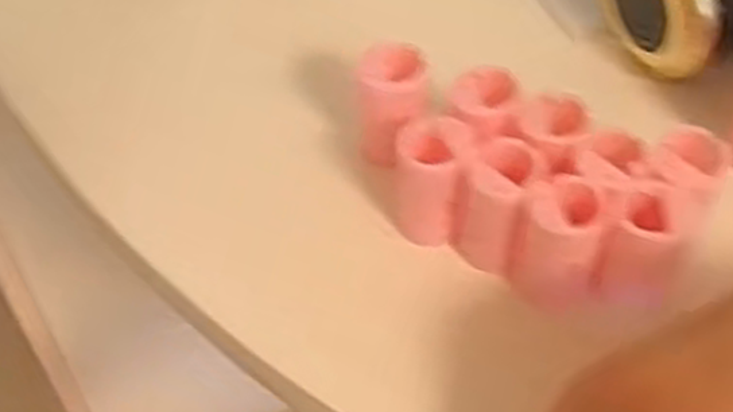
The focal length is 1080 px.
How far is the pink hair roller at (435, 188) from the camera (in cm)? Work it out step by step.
Edge pixels: (444, 115), (411, 241)
True span ≈ 3.5 cm
Span in the image = sqrt((444 - 411)^2 + (241 - 115)^2) = 130 px
Distance from the camera = focal length * true span / span in the image = 1080 * 3.5 / 130 = 29.1 cm
